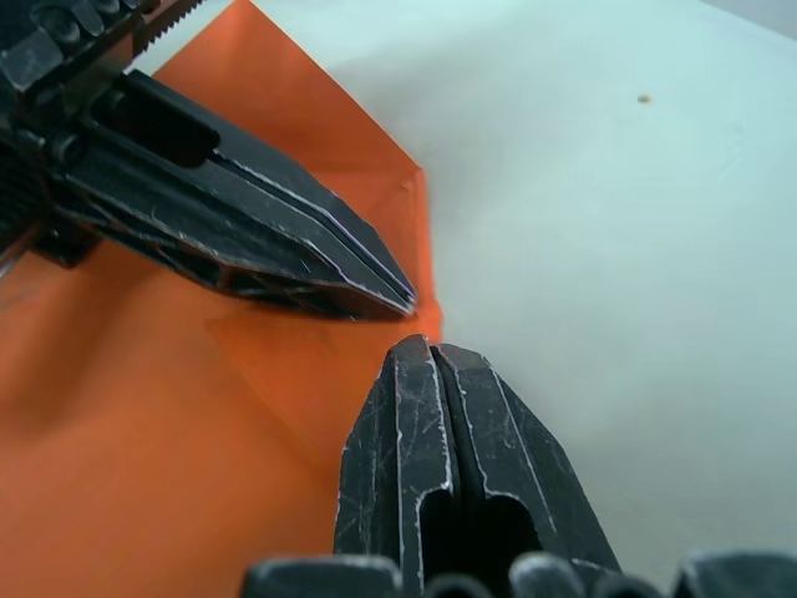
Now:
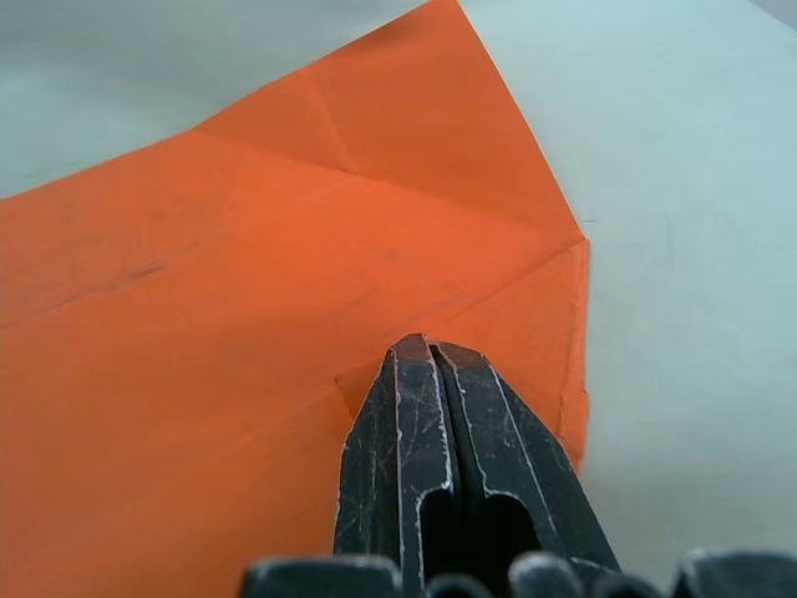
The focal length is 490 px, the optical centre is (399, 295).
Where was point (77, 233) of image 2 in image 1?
out of view
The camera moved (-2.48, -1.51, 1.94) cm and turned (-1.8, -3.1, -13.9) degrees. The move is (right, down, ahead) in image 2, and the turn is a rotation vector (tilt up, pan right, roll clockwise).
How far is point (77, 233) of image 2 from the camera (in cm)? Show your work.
Match in image 1: out of view, so can't triangulate
Depth by eye ≈ 12.1 cm
